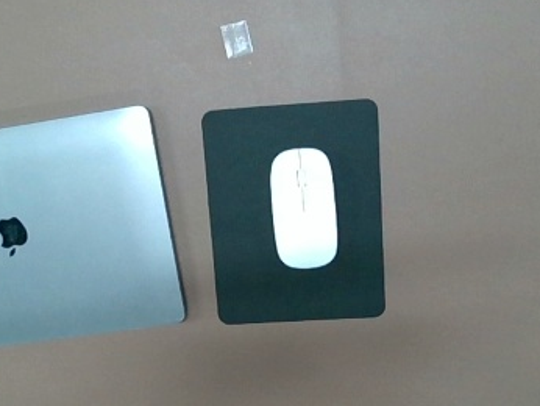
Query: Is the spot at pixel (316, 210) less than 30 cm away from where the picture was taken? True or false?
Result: False
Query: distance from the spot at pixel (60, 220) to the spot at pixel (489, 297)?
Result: 41.5 cm
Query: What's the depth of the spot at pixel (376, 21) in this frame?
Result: 54.8 cm
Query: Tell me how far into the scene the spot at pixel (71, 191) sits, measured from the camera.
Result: 56.7 cm
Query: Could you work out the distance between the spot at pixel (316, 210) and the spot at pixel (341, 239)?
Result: 3.7 cm
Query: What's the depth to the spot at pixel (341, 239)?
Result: 57.3 cm
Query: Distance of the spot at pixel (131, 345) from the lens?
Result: 59.6 cm
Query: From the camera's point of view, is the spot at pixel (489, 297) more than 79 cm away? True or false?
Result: False
